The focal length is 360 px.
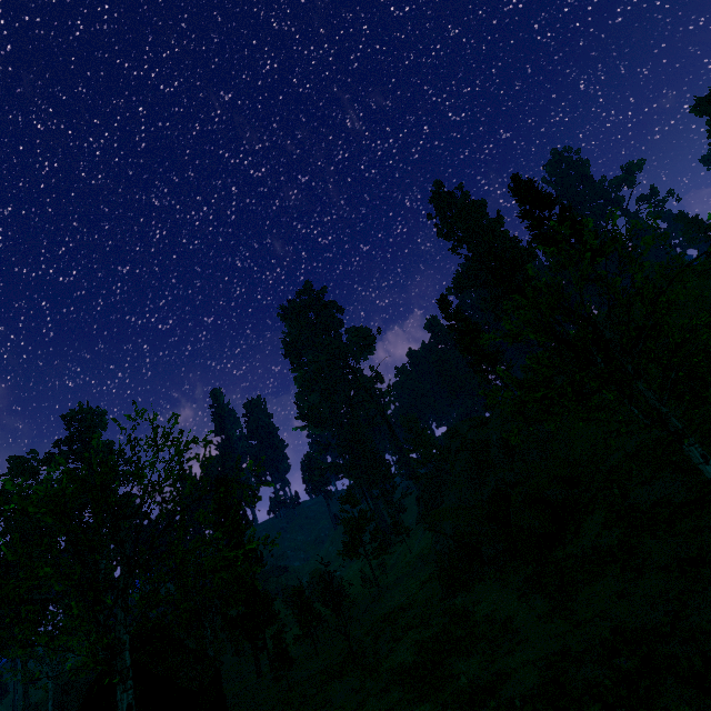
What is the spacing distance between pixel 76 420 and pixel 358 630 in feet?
249

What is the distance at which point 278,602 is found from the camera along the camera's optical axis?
73062mm

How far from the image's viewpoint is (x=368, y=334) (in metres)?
75.4

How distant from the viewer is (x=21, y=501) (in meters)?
13.6

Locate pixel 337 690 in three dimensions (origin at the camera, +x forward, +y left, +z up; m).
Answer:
(22.22, 1.15, -20.93)

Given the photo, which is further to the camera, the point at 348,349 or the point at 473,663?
the point at 348,349

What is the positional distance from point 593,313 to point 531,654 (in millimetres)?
11924

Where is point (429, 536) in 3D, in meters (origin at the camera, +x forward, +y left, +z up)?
(49.56, -10.30, -25.17)

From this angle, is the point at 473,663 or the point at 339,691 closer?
the point at 473,663

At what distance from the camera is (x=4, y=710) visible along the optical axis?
77938 mm

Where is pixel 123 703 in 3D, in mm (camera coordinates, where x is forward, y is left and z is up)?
(14055, 9158, -13769)

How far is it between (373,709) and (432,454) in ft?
153

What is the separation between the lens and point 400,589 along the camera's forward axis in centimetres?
3612

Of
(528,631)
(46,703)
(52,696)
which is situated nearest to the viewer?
(528,631)

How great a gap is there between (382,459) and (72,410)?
6899cm

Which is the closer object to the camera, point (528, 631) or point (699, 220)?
point (528, 631)

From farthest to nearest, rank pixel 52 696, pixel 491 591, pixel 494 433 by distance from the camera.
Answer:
pixel 52 696 → pixel 494 433 → pixel 491 591

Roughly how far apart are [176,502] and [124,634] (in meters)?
5.36

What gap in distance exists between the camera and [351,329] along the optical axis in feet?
247

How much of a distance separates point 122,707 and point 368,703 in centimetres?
1034

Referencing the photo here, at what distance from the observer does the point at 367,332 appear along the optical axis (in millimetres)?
76625

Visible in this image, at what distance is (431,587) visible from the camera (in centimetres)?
3016

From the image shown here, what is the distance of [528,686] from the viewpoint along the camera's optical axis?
35.8 ft
